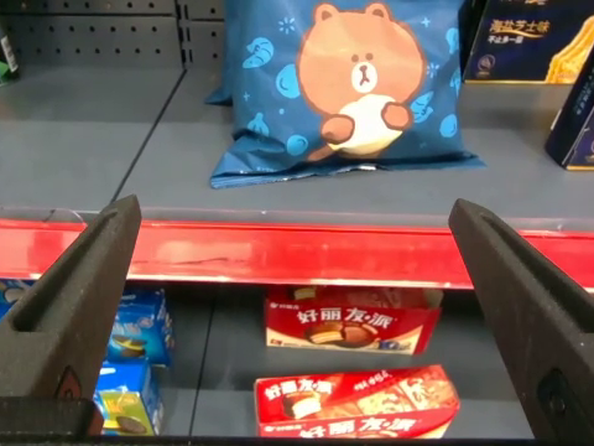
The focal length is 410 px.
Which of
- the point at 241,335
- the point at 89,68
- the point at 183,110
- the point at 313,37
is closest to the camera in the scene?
the point at 313,37

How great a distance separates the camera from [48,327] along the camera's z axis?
0.242 ft

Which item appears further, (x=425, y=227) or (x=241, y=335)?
(x=241, y=335)

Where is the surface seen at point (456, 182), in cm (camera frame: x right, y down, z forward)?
(11.5, -2.9, 30.2)

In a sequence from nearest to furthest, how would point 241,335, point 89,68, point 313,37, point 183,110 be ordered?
point 313,37 < point 183,110 < point 89,68 < point 241,335

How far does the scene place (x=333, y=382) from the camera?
1.705ft

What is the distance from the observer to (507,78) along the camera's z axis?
0.474m

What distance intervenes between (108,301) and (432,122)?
248 mm

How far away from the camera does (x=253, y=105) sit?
0.887 ft

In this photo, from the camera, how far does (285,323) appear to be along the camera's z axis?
620mm

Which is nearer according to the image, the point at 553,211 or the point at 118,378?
the point at 553,211

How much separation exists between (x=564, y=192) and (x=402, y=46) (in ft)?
0.520

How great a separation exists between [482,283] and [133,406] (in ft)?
1.642

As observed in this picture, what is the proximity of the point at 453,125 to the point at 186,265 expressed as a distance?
0.692 feet

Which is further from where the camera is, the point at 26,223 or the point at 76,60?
the point at 76,60

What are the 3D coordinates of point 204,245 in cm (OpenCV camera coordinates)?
(-6.2, 1.5, 26.7)

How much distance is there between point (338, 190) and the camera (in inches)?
11.21

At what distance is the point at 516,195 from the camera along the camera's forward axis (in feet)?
0.966

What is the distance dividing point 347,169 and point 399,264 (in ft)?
0.257

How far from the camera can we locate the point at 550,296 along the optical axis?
90 mm

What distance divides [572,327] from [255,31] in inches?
9.45

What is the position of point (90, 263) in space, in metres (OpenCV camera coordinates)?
(-0.048, 0.009, 0.091)

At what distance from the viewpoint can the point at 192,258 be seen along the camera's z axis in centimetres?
27.1
